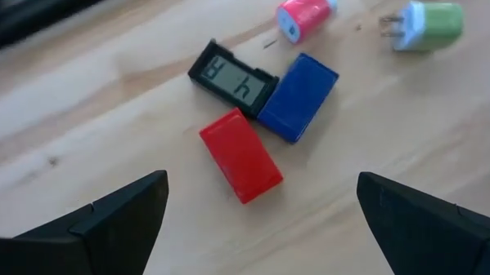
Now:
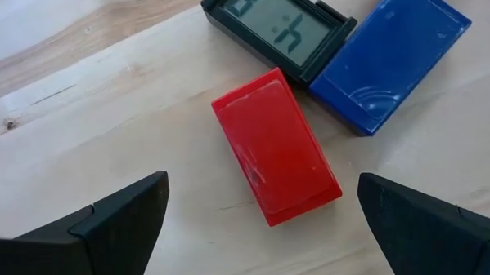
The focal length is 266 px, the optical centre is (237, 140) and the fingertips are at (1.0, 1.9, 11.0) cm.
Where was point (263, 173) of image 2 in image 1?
[235, 171]
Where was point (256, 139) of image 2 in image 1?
[229, 150]
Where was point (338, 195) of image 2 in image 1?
[281, 180]
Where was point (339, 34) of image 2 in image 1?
[270, 85]
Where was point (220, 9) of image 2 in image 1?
[199, 75]
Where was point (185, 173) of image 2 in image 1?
[183, 180]
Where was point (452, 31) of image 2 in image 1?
[330, 80]
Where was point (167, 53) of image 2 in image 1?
[166, 104]
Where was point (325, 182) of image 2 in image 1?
[273, 172]
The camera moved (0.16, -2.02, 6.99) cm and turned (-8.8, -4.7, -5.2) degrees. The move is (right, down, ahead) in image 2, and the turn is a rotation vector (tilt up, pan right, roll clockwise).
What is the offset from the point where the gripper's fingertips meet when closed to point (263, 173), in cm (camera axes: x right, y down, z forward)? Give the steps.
Match in image 1: (235, 171)
Lens distortion: small
With the camera's turn undone = (235, 171) rotated by (8.8, 4.7, 5.2) degrees = (256, 131)
Shift in y = 131 − 173 = -42 px
Pixels from centre = 131 − 140 = -9 px
Depth = (focal length × move down − pixels from centre × move ahead) ÷ shift = (266 × (-2.02) − (-9) × 6.99) ÷ (-42) = (-537.32 − (-62.91)) ÷ (-42) = -474.41 ÷ (-42) = 11.3 cm
Right of the camera = (x − centre x) × depth ÷ focal length = (263 − 237) × 11.3 ÷ 266 = 1.1 cm
Down from the camera = (y − centre y) × depth ÷ focal length = (173 − 140) × 11.3 ÷ 266 = 1.4 cm
Offset = (right, down, depth) − fingertips = (1.1, 1.4, 11.3) − (1.0, 1.9, 11.0) = (0.1, -0.5, 0.3) cm
Between the fingers? yes
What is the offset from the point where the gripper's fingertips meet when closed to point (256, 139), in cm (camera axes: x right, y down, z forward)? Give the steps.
Match in image 1: (229, 150)
Lens distortion: small
With the camera's turn undone = (229, 150) rotated by (8.8, 4.7, 5.2) degrees = (252, 109)
Shift in y = 109 − 139 = -30 px
Pixels from centre = 109 − 140 = -31 px
Depth = (focal length × move down − pixels from centre × move ahead) ÷ shift = (266 × (-2.02) − (-31) × 6.99) ÷ (-30) = (-537.32 − (-216.69)) ÷ (-30) = -320.63 ÷ (-30) = 10.7 cm
Right of the camera = (x − centre x) × depth ÷ focal length = (256 − 237) × 10.7 ÷ 266 = 0.8 cm
Down from the camera = (y − centre y) × depth ÷ focal length = (139 − 140) × 10.7 ÷ 266 = 0.0 cm
Offset = (right, down, depth) − fingertips = (0.8, 0.0, 10.7) − (1.0, 1.9, 11.0) = (-0.2, -1.9, -0.3) cm
Between the fingers? no
